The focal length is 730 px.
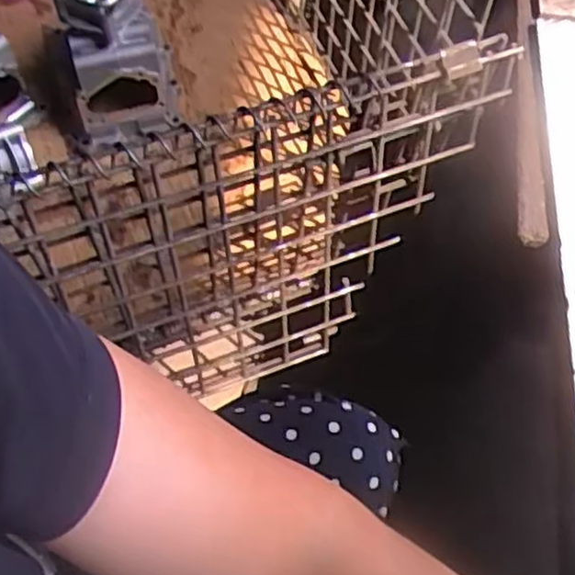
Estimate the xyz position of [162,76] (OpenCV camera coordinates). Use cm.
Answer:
(-17.1, -28.7, 98.5)

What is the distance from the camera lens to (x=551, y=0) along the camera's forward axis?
2.465 feet

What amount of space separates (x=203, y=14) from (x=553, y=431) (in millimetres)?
804

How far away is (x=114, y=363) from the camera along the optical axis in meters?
0.272

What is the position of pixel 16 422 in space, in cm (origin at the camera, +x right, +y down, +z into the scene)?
(-8.7, 4.3, 23.5)

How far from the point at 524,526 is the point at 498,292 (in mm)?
315

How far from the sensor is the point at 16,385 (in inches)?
9.08

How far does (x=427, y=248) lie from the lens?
0.849m

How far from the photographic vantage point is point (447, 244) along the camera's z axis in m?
0.859

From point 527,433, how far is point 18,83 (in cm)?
83.4

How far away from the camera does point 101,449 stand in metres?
0.257

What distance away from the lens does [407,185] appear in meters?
0.764

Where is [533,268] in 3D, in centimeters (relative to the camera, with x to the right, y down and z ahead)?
(30.3, -2.3, 90.1)

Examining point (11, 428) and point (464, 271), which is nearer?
point (11, 428)

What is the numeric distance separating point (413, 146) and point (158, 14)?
60.7cm

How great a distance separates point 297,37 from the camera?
1126 mm

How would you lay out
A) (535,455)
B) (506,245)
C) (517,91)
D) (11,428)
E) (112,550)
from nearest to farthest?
(11,428), (112,550), (517,91), (506,245), (535,455)

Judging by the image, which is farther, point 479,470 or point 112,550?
point 479,470

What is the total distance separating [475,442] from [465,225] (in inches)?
12.87

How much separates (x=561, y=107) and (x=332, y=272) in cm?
28.6

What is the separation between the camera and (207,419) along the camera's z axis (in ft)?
0.987

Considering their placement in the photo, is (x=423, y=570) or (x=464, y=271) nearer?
(x=423, y=570)

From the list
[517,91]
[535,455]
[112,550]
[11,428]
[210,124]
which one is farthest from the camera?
[535,455]
